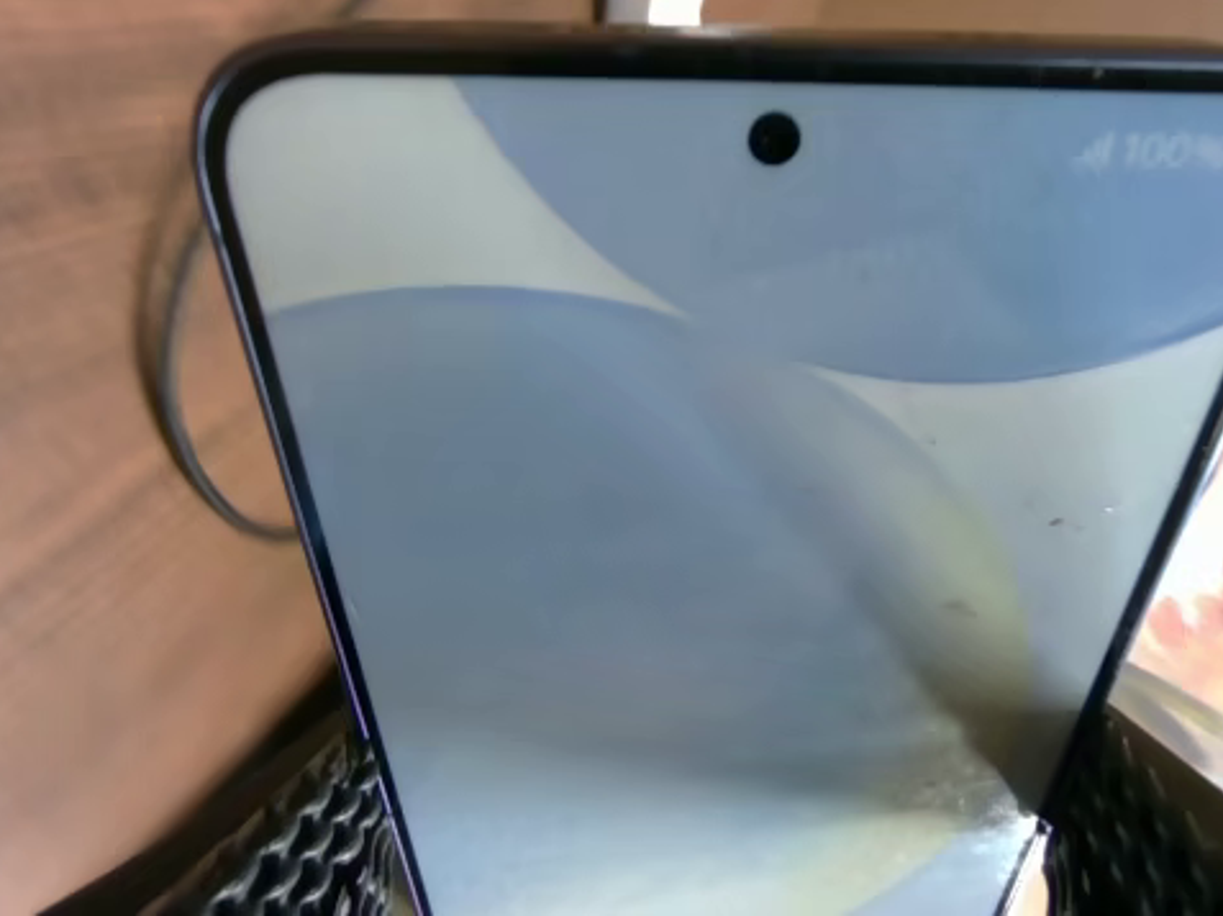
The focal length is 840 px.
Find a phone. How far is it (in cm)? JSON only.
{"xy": [755, 327], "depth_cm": 6.1}
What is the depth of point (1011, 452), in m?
0.067
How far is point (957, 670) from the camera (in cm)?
8.0
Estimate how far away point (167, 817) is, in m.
0.341
